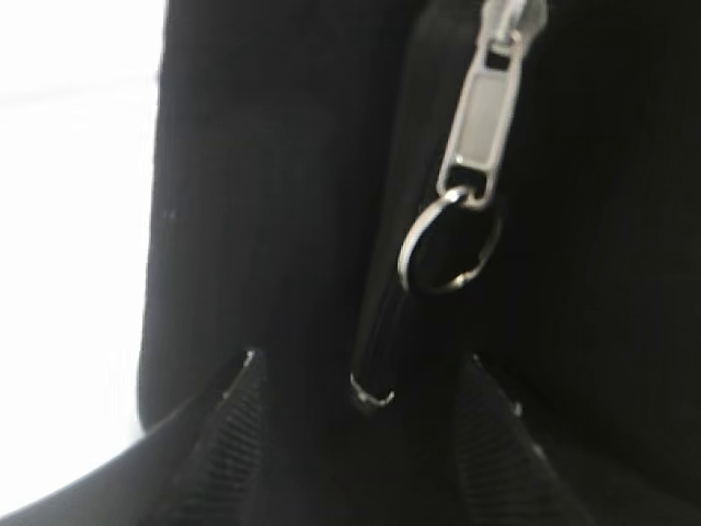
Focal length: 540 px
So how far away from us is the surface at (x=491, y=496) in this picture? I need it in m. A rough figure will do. ~0.10 m
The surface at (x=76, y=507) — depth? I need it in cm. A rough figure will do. ~6 cm
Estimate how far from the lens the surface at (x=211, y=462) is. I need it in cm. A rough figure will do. ~8 cm
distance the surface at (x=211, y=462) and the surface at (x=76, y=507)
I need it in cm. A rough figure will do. ~2 cm
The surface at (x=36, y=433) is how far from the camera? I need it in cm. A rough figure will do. ~17 cm
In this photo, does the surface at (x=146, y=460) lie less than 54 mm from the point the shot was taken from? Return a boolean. False
